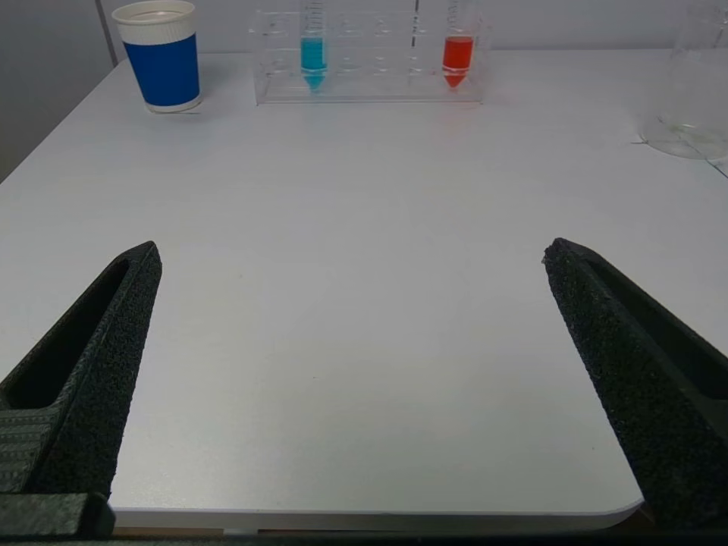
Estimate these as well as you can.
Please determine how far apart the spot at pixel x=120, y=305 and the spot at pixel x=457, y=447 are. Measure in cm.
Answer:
18.3 centimetres
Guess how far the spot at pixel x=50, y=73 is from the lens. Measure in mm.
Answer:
699 millimetres
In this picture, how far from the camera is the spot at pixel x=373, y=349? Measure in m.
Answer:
0.272 metres
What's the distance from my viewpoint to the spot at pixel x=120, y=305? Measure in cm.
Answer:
9.0 centimetres
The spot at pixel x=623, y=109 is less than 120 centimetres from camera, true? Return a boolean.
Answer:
true
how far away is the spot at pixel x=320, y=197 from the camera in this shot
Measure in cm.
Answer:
38.1 centimetres
